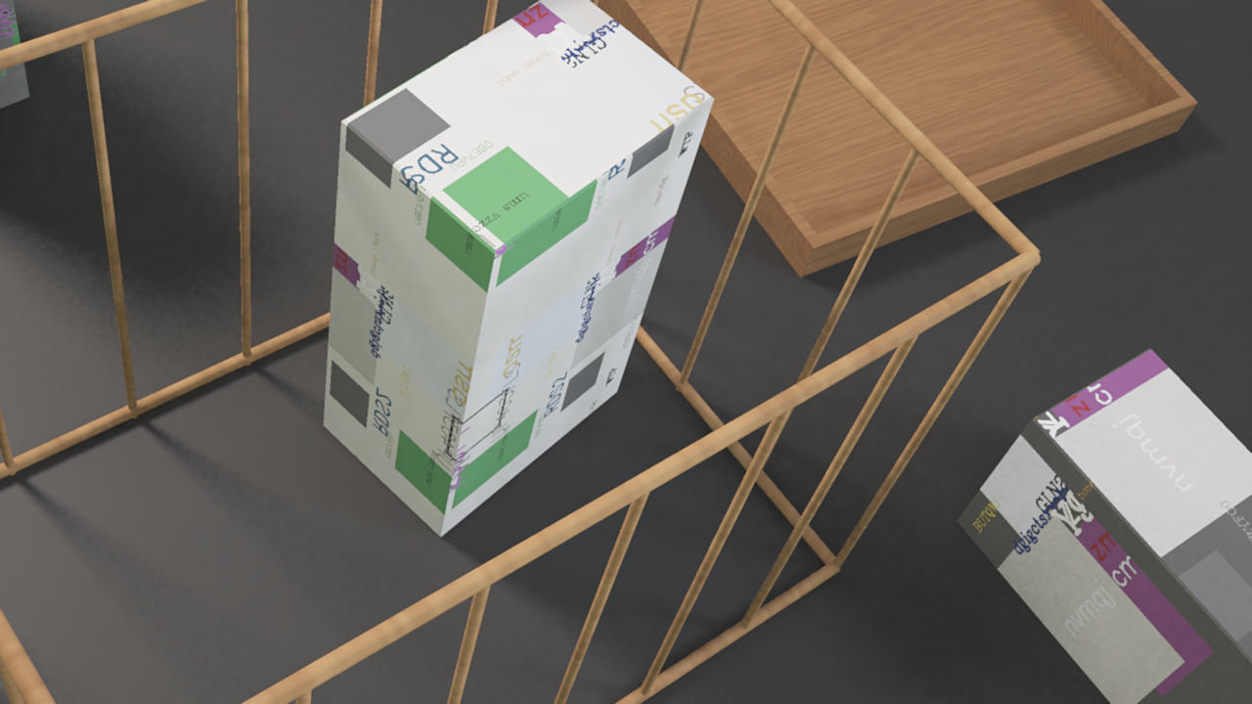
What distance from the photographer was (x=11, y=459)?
53.5 centimetres

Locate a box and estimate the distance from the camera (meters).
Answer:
[500, 249], 0.429 meters

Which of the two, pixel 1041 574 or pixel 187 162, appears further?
pixel 187 162

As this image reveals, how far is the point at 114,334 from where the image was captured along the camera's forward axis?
22.91 inches

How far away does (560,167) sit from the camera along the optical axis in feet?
1.474

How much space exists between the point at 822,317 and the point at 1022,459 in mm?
121

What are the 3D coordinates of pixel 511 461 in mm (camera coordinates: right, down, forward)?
(-41, 39, 563)

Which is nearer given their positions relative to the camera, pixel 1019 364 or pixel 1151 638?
pixel 1151 638

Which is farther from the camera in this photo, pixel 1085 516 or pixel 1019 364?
pixel 1019 364

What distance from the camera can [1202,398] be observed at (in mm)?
663

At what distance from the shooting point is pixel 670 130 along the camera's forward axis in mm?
467

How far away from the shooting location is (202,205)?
0.623 metres

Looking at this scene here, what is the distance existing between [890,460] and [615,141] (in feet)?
0.705

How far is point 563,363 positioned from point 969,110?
0.290 meters

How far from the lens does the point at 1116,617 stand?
550 millimetres

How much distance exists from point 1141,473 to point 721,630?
154mm

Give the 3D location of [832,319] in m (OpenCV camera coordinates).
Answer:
(0.067, -0.011, 0.514)

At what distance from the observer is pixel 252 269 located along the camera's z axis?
610 mm
